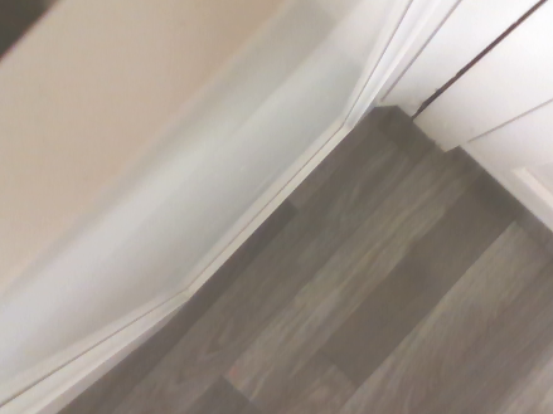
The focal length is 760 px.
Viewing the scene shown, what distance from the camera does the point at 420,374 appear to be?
0.950 meters

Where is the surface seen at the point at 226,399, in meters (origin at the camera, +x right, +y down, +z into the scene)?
(-0.062, 0.240, 0.955)

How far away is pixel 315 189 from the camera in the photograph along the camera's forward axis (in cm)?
95.4

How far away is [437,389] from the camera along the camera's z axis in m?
0.950

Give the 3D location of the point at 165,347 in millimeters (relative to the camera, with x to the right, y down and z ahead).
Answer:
(-137, 175, 956)

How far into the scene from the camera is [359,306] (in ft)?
3.127

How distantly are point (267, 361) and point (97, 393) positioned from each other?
21.3cm

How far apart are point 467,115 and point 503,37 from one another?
0.221m

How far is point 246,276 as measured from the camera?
0.955 meters

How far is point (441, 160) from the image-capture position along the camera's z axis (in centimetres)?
95.2

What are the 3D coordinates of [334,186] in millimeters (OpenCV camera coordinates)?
(73, -25, 954)

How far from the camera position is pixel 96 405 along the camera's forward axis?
95.8 centimetres

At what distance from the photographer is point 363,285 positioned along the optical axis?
0.953 meters

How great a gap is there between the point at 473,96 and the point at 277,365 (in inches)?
17.09

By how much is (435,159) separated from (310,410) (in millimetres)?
352

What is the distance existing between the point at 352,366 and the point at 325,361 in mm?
34

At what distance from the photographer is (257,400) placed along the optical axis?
955 mm

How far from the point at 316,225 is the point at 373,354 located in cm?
17.6
